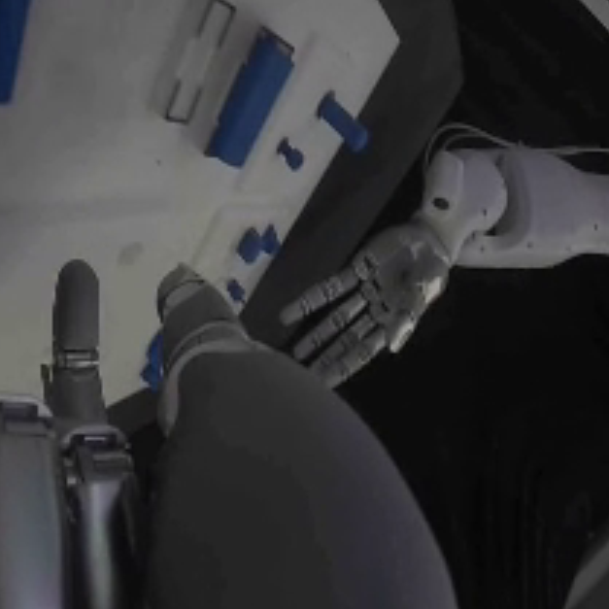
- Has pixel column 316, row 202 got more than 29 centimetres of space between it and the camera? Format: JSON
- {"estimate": true}
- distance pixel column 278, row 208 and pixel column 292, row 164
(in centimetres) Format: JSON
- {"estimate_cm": 8.5}
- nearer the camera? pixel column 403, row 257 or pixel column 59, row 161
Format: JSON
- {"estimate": "pixel column 59, row 161"}
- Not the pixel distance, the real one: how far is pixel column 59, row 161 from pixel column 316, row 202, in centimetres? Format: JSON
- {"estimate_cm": 35.3}
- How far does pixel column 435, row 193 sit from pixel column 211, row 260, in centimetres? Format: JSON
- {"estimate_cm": 25.6}
